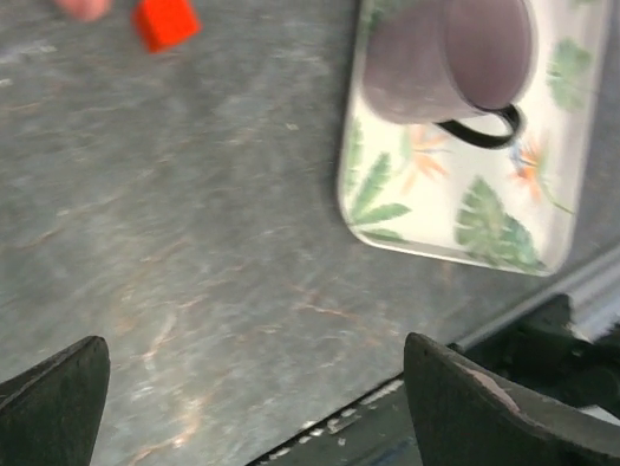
The lateral move that lines the hand up with the mauve ceramic mug at <431, 50> is 0.109 m to the right.
Only counting the approach direction, the mauve ceramic mug at <431, 50> is forward of the fingertip plane by 0.230 m.
The left-right offset of the leaf-print tray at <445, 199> with respect to the end effector is 0.165 m to the right.
Along the gripper's pointing direction, the leaf-print tray lies ahead of the fingertips by 0.258 m.
